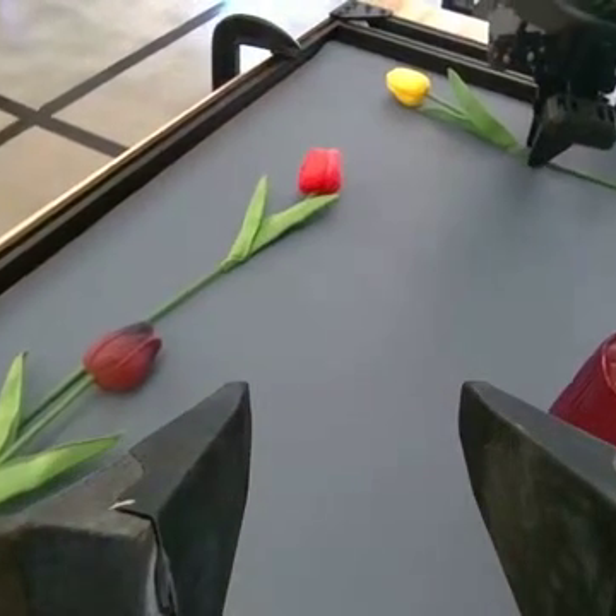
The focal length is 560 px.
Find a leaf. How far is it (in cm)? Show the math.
Position in the image: (491, 129)
Opposite edges: (451, 87), (508, 149)
Size in the image = sqrt((508 - 451)^2 + (149 - 87)^2) = 84 px
True size: about 8.7 cm
Depth = focal length * true size / size in the image = 560 * 8.7 / 84 = 58.0 cm
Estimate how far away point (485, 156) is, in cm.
54.3
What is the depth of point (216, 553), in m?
0.08
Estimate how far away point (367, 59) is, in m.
0.66
